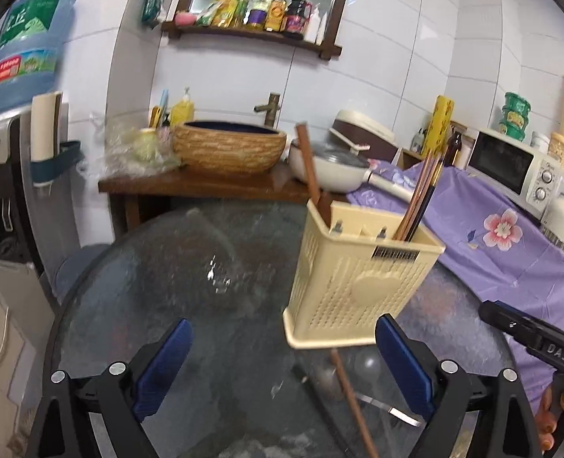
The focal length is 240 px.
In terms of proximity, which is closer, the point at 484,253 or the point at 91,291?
the point at 91,291

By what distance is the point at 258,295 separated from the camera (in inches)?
12.96

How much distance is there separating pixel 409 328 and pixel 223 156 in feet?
2.00

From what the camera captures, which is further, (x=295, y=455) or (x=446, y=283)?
(x=446, y=283)

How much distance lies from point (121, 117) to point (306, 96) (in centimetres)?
76.9

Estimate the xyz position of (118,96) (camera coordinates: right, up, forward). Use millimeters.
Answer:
(-523, 442, 567)

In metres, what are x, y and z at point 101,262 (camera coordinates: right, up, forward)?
(-0.289, -0.047, 0.307)

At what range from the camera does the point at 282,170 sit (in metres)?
0.91

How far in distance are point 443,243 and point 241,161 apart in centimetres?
67.3

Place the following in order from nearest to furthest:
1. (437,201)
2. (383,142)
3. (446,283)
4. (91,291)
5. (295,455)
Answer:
(295,455)
(91,291)
(446,283)
(437,201)
(383,142)

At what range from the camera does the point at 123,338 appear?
0.705ft

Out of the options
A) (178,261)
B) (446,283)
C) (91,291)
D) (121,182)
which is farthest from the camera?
(121,182)

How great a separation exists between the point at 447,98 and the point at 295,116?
0.78m

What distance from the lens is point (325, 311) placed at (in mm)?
232

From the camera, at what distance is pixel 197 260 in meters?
0.37

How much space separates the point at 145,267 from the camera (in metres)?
0.33

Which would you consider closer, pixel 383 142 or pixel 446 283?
pixel 446 283

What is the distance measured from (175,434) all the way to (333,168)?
0.71 metres

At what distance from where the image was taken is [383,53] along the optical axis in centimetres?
90.0

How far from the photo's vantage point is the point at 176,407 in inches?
6.59

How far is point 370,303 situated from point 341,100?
105.7cm

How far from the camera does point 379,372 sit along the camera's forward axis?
241 millimetres

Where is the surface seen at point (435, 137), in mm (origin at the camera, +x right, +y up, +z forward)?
(761, 472, 979)
